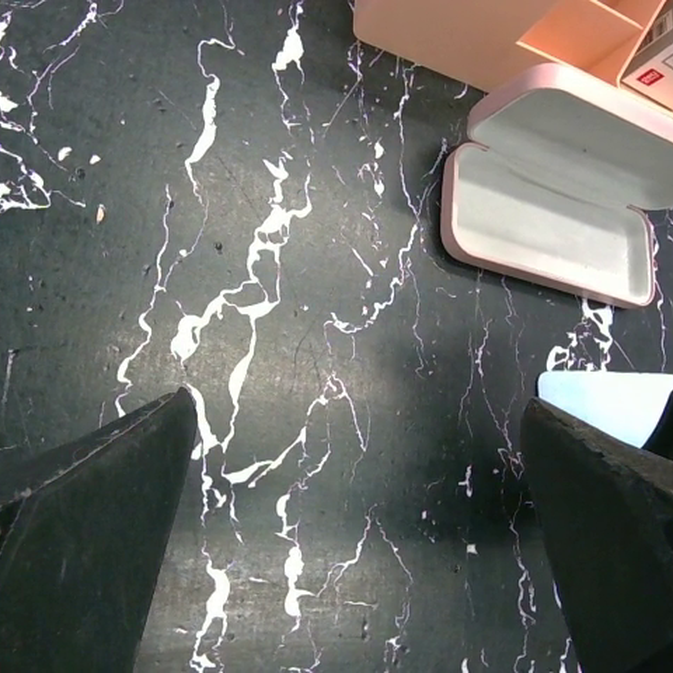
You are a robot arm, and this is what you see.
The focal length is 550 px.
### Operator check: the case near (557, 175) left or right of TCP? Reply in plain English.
Should be right.

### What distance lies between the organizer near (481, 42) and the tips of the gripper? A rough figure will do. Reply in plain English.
Approximately 10 inches.

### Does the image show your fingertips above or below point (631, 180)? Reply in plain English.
The fingertips appear below point (631, 180) in the image.

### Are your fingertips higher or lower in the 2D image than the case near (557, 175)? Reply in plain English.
In the 2D image, the fingertips appear lower than the case near (557, 175).

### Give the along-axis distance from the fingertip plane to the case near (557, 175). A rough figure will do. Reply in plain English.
Looks like 8 inches.

